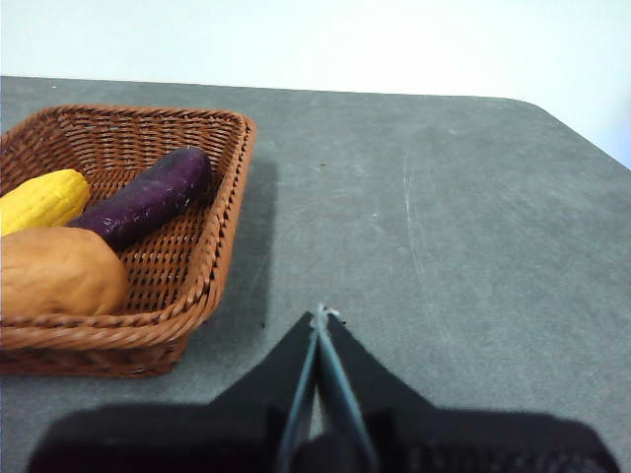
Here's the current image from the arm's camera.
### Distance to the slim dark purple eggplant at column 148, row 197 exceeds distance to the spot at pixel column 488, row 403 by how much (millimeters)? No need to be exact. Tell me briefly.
Approximately 65 millimetres.

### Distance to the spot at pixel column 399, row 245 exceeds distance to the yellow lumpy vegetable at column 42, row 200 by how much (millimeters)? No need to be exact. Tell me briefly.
Approximately 76 millimetres.

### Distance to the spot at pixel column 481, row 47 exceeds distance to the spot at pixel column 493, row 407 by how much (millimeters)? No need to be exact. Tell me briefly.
Approximately 427 millimetres.

